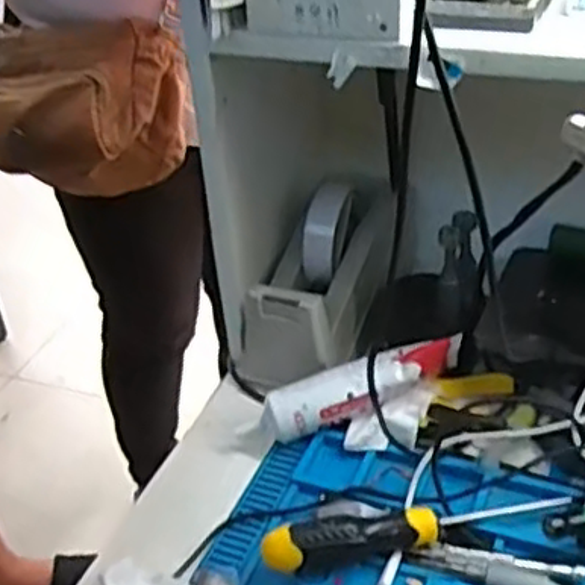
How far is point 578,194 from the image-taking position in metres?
0.698

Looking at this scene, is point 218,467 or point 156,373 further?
point 156,373

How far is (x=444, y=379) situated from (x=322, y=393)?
9.7 cm

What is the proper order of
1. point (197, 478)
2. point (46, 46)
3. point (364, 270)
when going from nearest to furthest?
1. point (197, 478)
2. point (364, 270)
3. point (46, 46)

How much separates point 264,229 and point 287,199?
4.2cm

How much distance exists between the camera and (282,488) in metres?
0.582

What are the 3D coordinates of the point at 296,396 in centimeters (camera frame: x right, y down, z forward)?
(0.3, 7.2, 60.1)

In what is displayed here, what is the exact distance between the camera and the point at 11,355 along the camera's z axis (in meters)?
2.033

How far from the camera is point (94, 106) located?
94.1cm

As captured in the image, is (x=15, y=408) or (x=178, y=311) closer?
(x=178, y=311)

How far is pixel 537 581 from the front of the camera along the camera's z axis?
1.611 feet

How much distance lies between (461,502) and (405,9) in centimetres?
30.4

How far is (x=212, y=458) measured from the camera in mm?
618

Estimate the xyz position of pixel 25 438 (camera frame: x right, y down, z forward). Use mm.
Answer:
(-562, 308, 1843)

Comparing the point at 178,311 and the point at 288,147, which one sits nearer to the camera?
the point at 288,147

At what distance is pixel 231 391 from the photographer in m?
0.678

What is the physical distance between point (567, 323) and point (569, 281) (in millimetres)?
34

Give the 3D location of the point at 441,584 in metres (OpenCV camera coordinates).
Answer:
(0.088, 0.172, 0.510)

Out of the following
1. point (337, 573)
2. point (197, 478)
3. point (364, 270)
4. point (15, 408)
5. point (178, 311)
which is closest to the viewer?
point (337, 573)

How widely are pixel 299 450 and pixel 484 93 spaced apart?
1.025 ft

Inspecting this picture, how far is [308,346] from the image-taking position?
2.056 feet

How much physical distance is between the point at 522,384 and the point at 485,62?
9.68 inches

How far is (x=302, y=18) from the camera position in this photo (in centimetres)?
51.3
